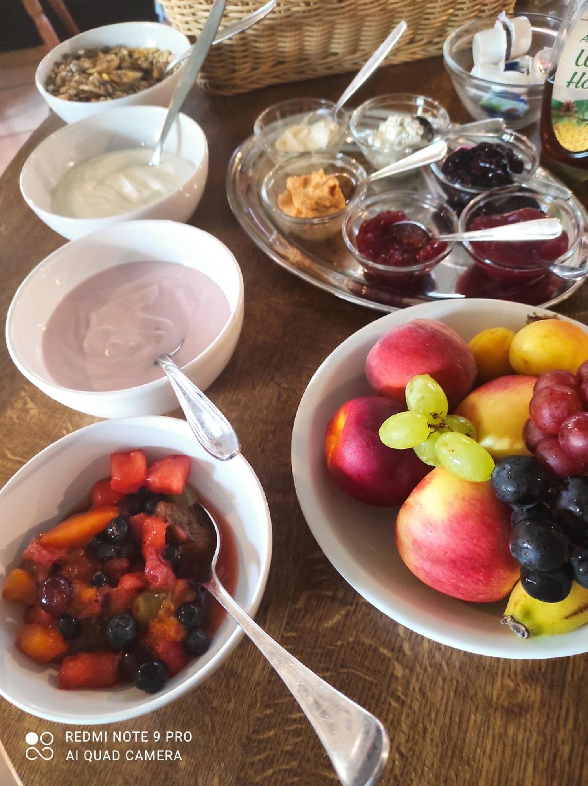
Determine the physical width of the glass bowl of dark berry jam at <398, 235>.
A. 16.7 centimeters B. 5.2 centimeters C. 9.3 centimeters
C
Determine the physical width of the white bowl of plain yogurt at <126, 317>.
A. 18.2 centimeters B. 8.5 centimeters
A
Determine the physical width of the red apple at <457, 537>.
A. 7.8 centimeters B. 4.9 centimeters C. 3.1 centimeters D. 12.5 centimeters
A
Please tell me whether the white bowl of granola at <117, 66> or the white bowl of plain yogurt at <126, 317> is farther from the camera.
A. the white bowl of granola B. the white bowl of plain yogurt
A
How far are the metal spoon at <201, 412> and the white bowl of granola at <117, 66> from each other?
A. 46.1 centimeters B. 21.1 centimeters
A
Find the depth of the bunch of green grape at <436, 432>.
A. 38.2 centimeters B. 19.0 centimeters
A
